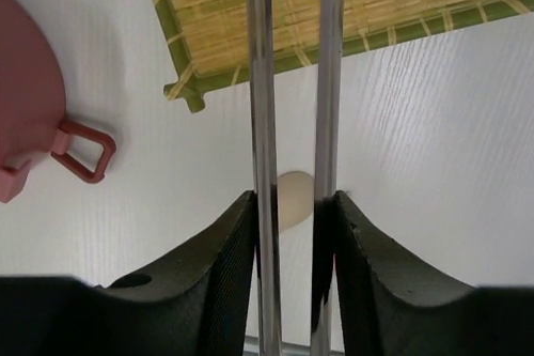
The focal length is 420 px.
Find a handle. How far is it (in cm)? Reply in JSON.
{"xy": [69, 129], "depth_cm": 26.1}
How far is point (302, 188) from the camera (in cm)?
28.2
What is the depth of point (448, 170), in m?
0.27
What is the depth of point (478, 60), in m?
0.24
